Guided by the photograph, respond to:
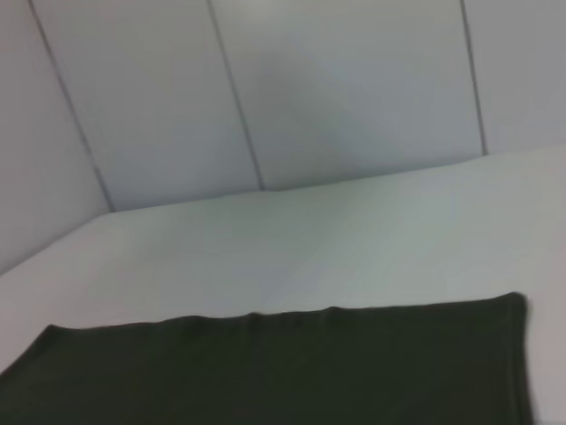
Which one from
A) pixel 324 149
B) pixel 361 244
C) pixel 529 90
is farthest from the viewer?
pixel 324 149

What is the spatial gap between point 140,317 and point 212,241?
8.37 inches

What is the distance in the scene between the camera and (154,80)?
39.76 inches

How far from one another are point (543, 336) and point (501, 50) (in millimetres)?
498

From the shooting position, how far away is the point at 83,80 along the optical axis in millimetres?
1076

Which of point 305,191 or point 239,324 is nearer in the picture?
point 239,324

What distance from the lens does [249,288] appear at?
0.632 m

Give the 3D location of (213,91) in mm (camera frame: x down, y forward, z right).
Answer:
(-213, 969, -122)

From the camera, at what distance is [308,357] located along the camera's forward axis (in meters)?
0.465

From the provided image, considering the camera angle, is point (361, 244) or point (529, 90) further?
point (529, 90)

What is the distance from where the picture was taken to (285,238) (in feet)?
2.486

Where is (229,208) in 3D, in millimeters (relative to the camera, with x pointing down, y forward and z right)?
(-7, 975, -96)

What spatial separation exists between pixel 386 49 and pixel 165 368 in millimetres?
567

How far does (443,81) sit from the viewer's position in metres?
0.816

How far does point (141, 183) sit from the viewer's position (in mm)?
1120

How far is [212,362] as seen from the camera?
500mm

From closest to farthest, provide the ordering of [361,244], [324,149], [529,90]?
[361,244] → [529,90] → [324,149]

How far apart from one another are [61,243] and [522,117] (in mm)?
833

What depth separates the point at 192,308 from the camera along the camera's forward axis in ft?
2.030

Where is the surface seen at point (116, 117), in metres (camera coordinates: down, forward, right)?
(-0.186, 1.079, -0.326)

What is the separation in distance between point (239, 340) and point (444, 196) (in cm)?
37.4

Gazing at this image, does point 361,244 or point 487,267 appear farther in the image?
point 361,244

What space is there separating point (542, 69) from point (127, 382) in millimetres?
669
